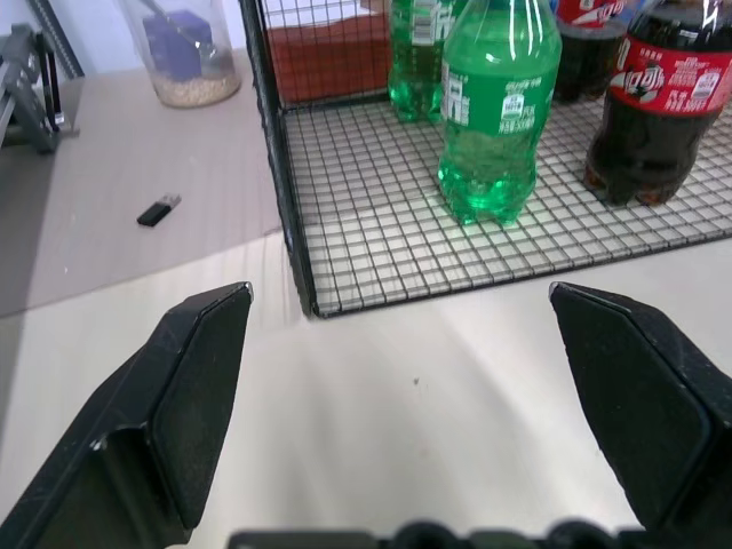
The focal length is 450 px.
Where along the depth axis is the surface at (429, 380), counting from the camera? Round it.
Around 20cm
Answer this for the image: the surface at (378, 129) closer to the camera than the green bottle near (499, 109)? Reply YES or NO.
NO
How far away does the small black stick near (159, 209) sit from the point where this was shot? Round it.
Around 32cm
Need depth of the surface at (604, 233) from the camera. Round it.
Around 27cm
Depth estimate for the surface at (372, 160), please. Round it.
Around 34cm
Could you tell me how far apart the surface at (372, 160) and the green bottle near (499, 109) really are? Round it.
Around 13cm
